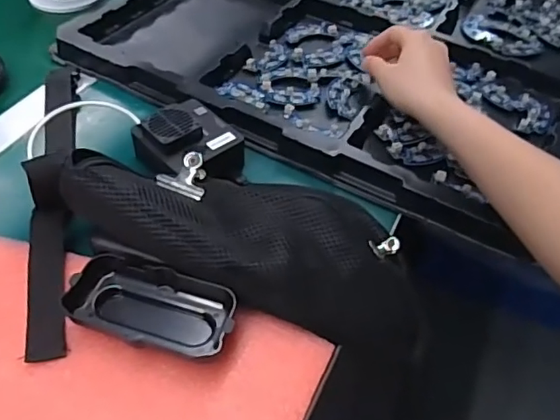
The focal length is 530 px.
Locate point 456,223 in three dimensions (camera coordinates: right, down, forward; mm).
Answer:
(147, 11, 443)

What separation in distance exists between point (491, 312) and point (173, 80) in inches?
36.15

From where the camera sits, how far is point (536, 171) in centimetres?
36.7

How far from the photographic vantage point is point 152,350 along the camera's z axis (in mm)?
356

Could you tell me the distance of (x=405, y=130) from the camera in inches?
20.77

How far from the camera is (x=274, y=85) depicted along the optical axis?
56.3 cm

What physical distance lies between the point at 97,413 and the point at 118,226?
12.3 cm

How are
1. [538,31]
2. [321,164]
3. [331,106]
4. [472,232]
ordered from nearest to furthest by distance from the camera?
[472,232]
[321,164]
[331,106]
[538,31]

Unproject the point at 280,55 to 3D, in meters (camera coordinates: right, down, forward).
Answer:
(0.000, -0.174, 0.601)

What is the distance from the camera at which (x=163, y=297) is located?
37.4 cm

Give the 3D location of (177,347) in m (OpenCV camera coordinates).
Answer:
(-0.068, 0.091, 0.355)

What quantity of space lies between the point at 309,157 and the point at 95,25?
31.2 cm

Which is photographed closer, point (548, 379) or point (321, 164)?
point (321, 164)

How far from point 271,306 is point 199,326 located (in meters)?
0.051

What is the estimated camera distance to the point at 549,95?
581 mm

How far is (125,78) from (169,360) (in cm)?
33.0

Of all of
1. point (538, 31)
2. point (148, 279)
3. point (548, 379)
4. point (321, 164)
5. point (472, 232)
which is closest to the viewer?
point (148, 279)

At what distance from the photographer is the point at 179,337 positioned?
358 millimetres

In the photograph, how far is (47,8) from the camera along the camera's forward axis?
2.224 ft

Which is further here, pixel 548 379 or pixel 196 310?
pixel 548 379

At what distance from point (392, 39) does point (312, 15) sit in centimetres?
17.8

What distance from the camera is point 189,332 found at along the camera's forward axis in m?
0.360
